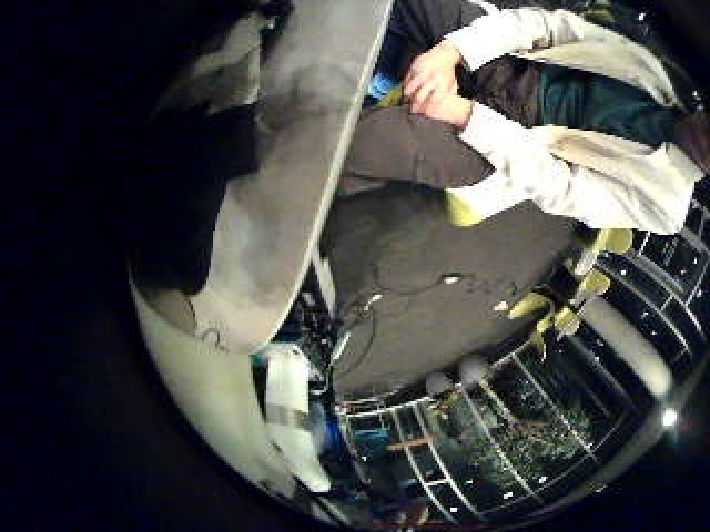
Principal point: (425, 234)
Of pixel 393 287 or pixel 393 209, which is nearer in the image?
pixel 393 209

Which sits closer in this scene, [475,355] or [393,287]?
[393,287]

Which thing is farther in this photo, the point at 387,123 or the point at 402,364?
the point at 402,364

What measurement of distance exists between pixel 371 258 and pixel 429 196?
512mm

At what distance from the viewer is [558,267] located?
207.0cm

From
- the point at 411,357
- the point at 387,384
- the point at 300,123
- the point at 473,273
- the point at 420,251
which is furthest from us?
the point at 387,384

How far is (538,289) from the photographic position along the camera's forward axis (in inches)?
83.95

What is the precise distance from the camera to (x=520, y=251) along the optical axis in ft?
4.88

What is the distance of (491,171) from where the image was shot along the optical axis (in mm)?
330

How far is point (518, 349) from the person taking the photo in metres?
2.52

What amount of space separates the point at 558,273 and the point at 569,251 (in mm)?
422

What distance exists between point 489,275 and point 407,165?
1.44 metres

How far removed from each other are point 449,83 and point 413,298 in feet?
4.25

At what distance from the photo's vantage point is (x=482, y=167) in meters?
0.31

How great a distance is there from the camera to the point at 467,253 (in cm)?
124.3

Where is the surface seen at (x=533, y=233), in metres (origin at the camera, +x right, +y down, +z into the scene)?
(1.055, -0.004, 1.457)

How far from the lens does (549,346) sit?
9.132 ft

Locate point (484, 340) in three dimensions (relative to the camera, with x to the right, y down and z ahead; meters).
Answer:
(0.900, 1.623, 2.196)

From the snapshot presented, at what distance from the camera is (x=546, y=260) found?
1812 mm

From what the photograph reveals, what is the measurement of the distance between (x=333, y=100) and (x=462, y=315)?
6.095 feet

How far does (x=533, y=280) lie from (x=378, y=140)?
2.34 m

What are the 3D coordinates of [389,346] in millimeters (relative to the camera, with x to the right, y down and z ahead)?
(-373, 1151, 1476)

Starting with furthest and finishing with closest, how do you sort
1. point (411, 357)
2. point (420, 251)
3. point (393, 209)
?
point (411, 357), point (420, 251), point (393, 209)
